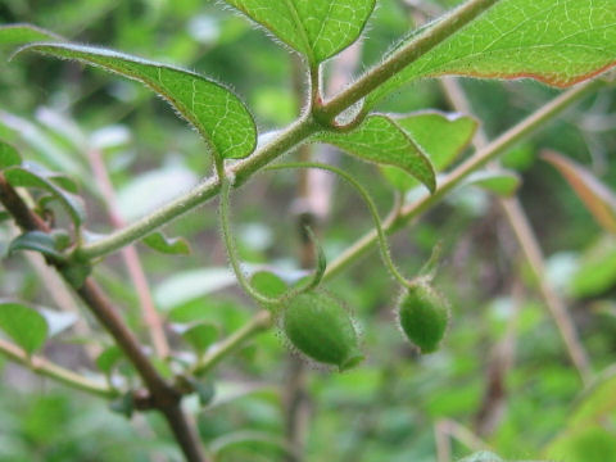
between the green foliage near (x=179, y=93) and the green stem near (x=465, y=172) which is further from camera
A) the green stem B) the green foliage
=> A
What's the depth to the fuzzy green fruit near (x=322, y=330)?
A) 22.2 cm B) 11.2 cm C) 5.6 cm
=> B
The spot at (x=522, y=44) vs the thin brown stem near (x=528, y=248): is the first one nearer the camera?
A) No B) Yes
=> B
